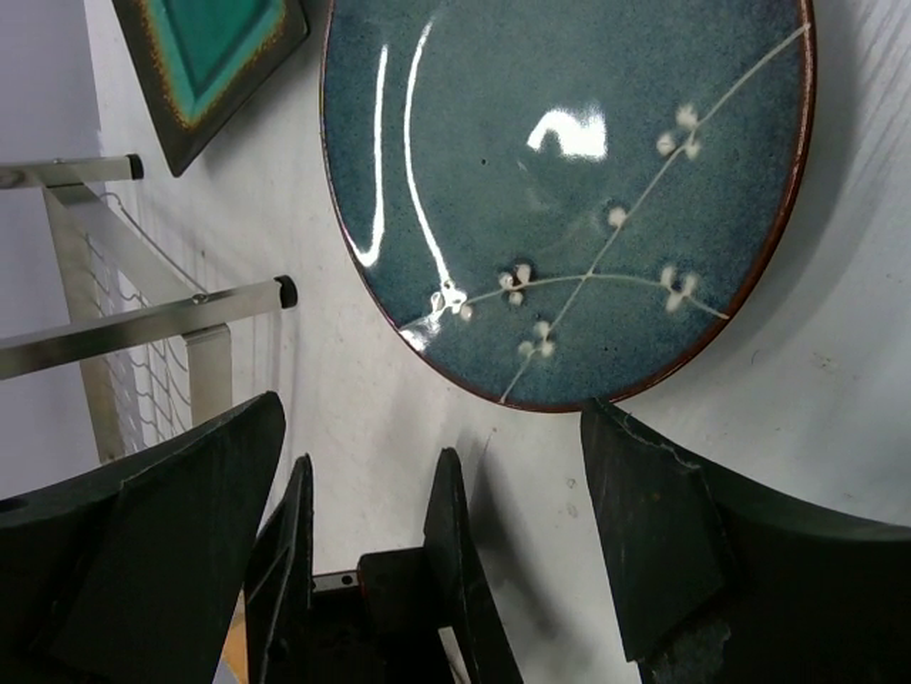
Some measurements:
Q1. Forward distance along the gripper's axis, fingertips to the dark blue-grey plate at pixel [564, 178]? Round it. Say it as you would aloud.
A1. ten centimetres

